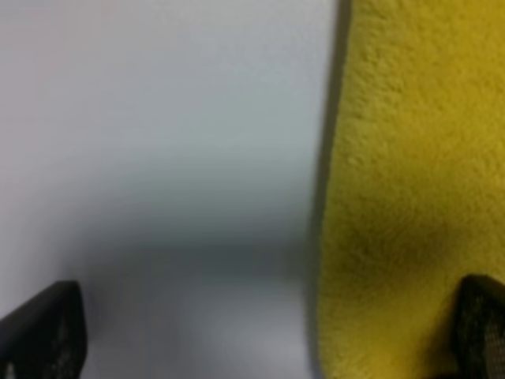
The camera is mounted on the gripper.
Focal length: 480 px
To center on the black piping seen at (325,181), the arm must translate right.
